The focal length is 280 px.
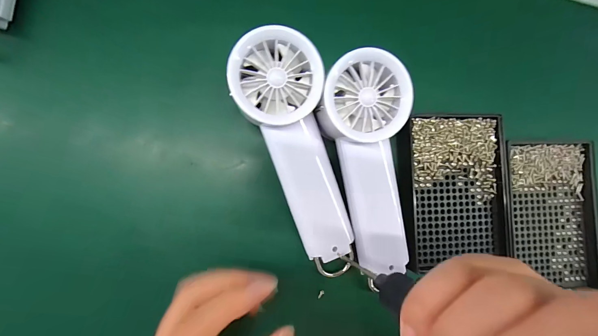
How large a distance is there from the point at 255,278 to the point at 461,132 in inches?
8.45

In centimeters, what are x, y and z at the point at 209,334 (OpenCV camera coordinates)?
(-4.6, 8.5, 14.1)

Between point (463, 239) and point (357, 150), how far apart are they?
0.134 metres

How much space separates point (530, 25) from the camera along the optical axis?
1.290ft

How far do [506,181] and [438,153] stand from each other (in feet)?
0.217

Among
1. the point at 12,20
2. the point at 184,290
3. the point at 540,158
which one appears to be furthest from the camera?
the point at 540,158

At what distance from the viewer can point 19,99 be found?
0.757ft

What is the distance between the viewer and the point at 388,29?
546 mm

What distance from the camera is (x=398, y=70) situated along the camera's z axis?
19.3 cm

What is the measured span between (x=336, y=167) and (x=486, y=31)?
41.3cm

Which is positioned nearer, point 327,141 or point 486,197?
point 327,141

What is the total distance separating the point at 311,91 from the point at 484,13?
0.429 metres

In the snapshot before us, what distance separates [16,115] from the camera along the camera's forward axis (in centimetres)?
23.4

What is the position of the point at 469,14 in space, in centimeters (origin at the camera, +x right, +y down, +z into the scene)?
(28.4, -25.6, 45.7)

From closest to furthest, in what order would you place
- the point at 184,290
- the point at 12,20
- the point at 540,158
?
the point at 184,290, the point at 12,20, the point at 540,158

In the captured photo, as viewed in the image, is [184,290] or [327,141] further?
[327,141]

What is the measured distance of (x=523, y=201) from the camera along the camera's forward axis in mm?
258

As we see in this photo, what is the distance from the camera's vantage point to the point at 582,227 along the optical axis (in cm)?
26.4

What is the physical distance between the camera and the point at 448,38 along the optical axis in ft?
1.612

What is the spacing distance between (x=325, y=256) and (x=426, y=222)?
98mm

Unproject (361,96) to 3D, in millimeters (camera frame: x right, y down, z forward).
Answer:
(44, -50, 193)

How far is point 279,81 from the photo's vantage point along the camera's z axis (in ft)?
0.609

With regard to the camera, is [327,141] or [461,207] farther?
[461,207]
